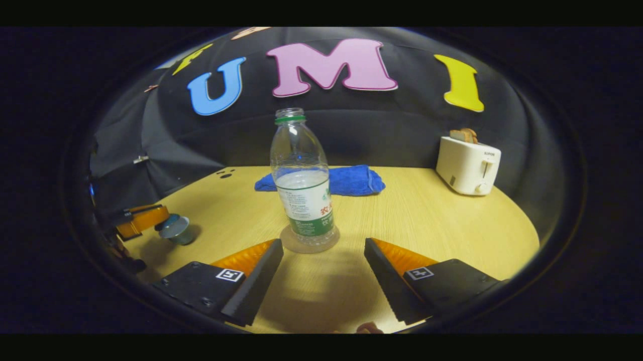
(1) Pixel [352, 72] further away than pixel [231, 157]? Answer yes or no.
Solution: no
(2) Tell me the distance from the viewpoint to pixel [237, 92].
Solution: 15.6 inches
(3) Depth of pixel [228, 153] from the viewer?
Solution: 23.4 inches
